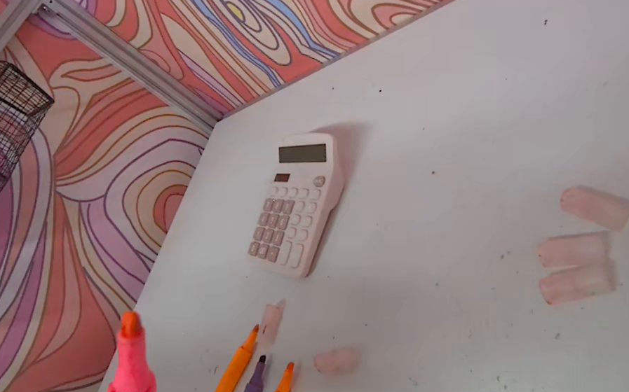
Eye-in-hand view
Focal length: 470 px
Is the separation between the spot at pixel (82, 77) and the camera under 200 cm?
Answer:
Yep
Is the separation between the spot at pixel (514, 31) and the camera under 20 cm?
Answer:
Nope
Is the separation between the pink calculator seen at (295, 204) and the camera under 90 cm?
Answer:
Yep
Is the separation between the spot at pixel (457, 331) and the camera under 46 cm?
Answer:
Yep
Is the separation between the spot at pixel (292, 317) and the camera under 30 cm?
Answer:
Nope
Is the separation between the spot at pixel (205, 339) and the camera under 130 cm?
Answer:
Yep
